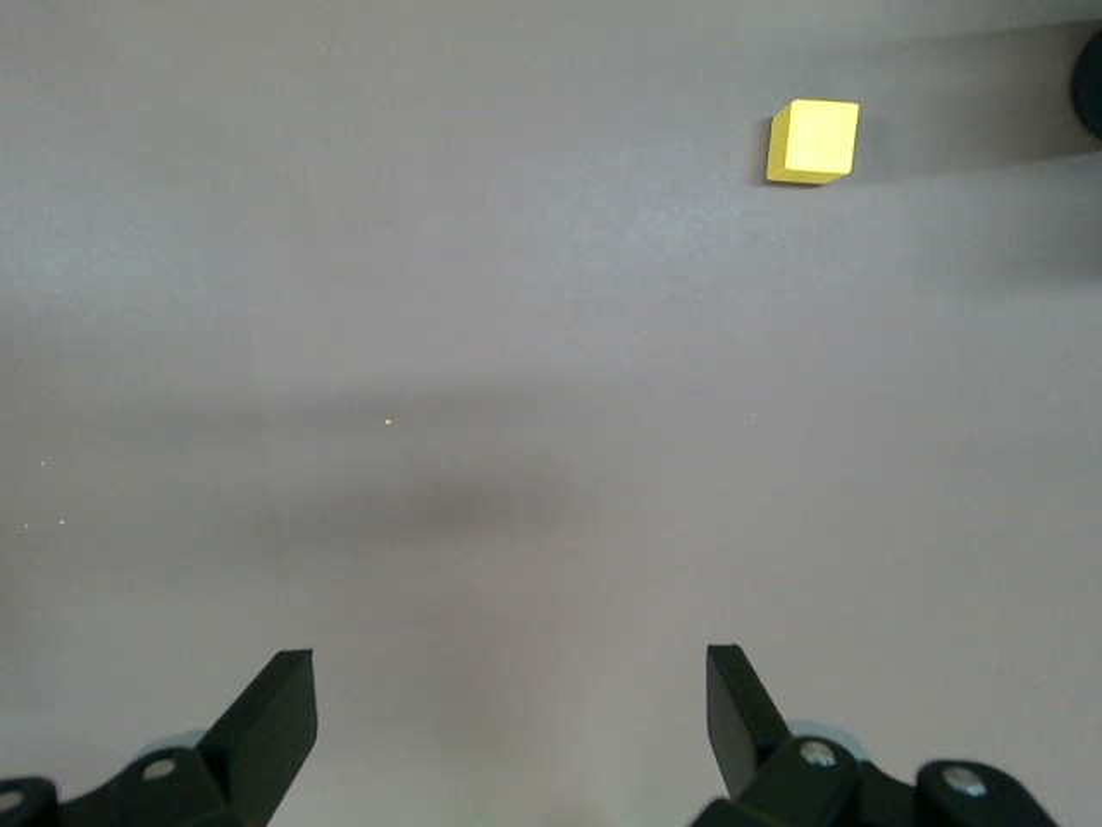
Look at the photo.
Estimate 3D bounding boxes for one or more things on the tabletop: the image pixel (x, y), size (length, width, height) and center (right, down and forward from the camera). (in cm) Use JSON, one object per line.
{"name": "yellow cube", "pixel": [811, 140], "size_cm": [5.6, 5.5, 4.3], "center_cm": [19.5, -20.4, 50.6]}

